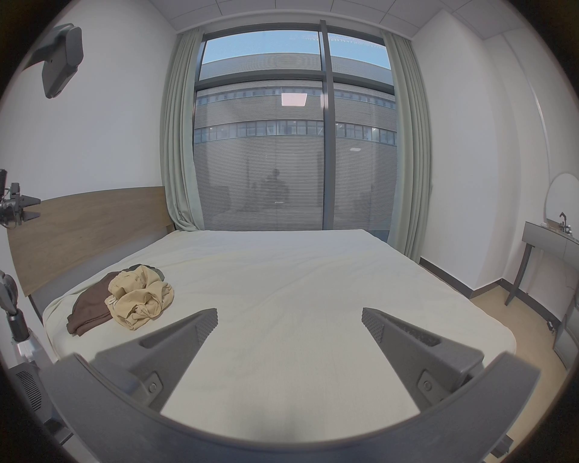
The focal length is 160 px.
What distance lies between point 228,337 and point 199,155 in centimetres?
167.4

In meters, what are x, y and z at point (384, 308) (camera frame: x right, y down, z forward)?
(0.325, 0.258, 0.455)

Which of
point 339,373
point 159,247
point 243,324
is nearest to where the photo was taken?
point 339,373

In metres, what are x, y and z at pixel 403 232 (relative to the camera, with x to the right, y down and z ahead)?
(1.143, -0.002, 1.352)

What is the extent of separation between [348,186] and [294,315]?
133.1cm

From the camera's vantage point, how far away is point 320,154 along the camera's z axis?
1450 millimetres

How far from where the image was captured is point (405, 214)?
1.31 meters

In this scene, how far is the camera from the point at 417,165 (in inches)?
46.30

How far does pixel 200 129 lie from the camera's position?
51.87 inches

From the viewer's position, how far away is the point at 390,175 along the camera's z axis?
4.613 ft

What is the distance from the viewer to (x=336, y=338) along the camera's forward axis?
1.209 feet

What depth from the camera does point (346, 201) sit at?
4.834ft

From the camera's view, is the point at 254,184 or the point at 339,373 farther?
the point at 254,184

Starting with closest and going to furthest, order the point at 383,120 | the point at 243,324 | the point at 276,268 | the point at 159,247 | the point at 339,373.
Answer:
the point at 339,373
the point at 243,324
the point at 276,268
the point at 159,247
the point at 383,120

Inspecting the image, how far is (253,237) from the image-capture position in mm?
1235

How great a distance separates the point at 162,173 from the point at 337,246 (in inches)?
66.75

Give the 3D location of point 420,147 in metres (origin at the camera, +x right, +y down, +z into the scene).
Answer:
(1.296, -0.832, 1.133)

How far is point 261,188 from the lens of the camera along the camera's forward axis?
152.9cm

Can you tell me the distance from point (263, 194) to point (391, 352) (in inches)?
62.22

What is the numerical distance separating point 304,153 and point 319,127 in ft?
1.04

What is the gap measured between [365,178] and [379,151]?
33.4 centimetres

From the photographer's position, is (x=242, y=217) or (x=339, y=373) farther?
(x=242, y=217)

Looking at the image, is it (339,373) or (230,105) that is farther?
(230,105)
